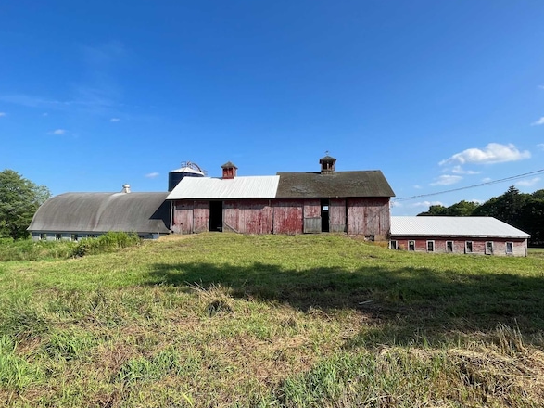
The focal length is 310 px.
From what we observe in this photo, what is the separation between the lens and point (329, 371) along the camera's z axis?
3.23m

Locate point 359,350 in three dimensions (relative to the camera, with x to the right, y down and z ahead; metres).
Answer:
(1.06, 1.78, 3.81)

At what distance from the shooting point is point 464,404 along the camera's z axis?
9.02ft

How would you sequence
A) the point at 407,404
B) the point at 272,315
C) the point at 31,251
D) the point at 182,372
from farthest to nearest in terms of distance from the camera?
the point at 31,251
the point at 272,315
the point at 182,372
the point at 407,404

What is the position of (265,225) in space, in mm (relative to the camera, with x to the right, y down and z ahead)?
(-491, 1660, 23692)

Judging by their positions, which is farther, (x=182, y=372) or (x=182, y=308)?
(x=182, y=308)

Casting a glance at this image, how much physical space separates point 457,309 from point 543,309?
1.52 meters

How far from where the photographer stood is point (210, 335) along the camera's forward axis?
172 inches

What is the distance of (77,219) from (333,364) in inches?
1208

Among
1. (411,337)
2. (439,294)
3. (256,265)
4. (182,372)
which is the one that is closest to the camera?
(182,372)

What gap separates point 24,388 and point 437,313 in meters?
5.77

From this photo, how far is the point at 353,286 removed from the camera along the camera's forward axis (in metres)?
7.53

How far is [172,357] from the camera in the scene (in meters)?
3.66

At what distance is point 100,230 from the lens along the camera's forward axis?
2679 cm

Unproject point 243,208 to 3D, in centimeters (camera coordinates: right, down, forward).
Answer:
(-221, 34, 2410)

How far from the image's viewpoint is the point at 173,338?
13.9 ft

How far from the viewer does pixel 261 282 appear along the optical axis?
26.1 ft

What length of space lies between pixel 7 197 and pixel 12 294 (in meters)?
36.6

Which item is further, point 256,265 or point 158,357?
point 256,265

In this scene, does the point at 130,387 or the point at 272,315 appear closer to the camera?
the point at 130,387

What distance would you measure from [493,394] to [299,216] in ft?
67.5

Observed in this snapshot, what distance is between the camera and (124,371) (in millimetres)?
3405

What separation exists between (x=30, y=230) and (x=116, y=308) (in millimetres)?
30003
